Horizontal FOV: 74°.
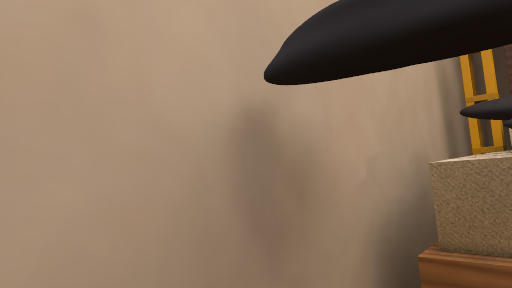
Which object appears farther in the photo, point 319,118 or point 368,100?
point 368,100

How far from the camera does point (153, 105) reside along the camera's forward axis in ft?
2.025

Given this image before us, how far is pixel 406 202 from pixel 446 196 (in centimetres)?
47.0

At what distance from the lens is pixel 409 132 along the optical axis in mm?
1561

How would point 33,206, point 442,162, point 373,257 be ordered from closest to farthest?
point 33,206 → point 442,162 → point 373,257

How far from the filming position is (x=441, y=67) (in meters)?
2.100

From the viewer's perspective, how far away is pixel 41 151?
0.480 m

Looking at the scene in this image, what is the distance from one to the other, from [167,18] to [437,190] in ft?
2.841

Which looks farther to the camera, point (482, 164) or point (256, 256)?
point (482, 164)

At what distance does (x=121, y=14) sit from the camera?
592mm

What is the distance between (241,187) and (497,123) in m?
1.672

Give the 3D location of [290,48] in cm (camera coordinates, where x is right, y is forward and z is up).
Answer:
(6.6, 65.4, 18.2)

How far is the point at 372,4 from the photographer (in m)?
0.570

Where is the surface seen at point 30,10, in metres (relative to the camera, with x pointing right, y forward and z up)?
(-0.323, 0.490, 0.191)

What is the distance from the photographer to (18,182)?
456 millimetres

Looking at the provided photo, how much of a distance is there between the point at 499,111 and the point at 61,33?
4.444 ft

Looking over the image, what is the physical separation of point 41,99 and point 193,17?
13.61 inches

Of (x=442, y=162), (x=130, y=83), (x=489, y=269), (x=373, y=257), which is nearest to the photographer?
(x=130, y=83)

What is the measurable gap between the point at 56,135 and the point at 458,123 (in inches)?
94.06

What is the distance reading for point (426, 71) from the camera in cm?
186.2

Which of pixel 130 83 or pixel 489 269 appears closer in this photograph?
pixel 130 83

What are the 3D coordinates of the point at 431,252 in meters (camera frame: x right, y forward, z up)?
(0.511, 0.998, -0.316)

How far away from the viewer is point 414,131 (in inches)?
63.44
